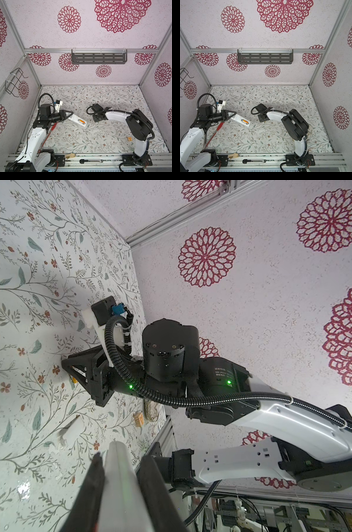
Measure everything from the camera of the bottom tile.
Find the distance between the spot at pixel (115, 295) and the camera. A rough figure will do. Use a full sentence.
The distance between the camera and the spot at pixel (115, 295) comes out to 58 centimeters.
distance from camera to the remote control @ (121, 484)? A rough figure will do. Use a full sentence.
Judging by eye, the remote control @ (121, 484) is 7 centimeters from the camera.
How much distance separates the camera from the spot at pixel (9, 255)? A rough figure will do. Use a full sentence.
The spot at pixel (9, 255) has a depth from the camera of 25 centimeters.
